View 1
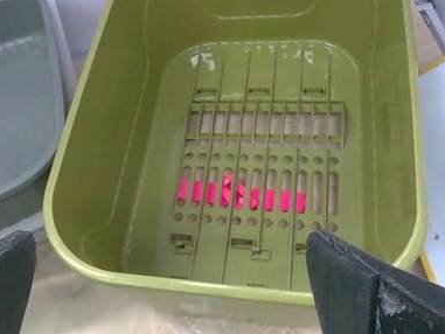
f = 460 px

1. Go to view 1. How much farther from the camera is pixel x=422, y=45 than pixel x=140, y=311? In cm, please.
15.5 cm
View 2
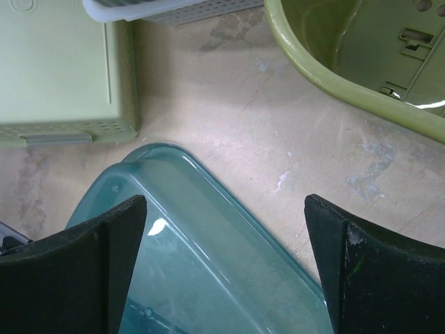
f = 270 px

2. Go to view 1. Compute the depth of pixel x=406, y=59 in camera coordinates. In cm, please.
38.3 cm
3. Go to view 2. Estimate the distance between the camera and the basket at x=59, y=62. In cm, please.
34.0 cm
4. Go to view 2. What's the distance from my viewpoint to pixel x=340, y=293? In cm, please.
10.4 cm
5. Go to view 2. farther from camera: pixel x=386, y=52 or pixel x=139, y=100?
Pixel x=139, y=100
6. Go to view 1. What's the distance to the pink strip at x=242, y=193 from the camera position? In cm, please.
49.9 cm
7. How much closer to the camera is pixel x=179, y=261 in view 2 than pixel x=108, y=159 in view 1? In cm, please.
8.1 cm
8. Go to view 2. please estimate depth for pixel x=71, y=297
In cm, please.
7.9 cm
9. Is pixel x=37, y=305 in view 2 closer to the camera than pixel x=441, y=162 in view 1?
Yes
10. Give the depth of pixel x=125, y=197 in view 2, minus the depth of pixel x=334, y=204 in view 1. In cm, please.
-18.0 cm
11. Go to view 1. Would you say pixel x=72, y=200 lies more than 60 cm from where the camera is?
No
